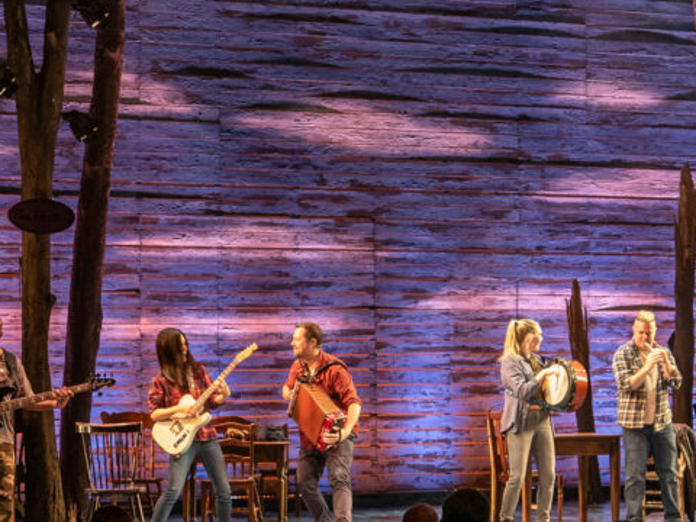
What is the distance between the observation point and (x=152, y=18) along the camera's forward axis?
1355 centimetres

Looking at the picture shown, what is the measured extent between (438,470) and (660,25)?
5245 millimetres

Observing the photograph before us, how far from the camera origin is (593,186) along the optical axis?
1426 cm

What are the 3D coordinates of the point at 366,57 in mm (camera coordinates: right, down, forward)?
(186, -2045, 13928)

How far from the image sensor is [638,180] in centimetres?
1435

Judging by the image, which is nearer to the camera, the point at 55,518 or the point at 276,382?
the point at 55,518

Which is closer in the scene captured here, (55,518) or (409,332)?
(55,518)

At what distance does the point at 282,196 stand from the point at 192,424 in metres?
4.64

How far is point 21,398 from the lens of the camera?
892 centimetres

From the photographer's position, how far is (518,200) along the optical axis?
14.1 metres

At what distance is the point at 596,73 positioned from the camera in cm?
1436

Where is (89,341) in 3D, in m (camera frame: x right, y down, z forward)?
(-2.28, 0.71, 12.38)

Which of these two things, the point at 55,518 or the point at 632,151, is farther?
the point at 632,151

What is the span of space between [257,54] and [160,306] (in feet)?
8.71

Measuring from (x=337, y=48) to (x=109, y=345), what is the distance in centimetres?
368

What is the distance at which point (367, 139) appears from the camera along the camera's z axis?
13.9 metres

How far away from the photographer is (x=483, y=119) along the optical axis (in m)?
14.1

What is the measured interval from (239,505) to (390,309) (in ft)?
7.99

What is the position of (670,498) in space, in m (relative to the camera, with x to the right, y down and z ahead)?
(2.44, 1.79, 10.30)

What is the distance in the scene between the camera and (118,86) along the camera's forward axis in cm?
1263

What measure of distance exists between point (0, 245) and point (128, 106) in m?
1.79
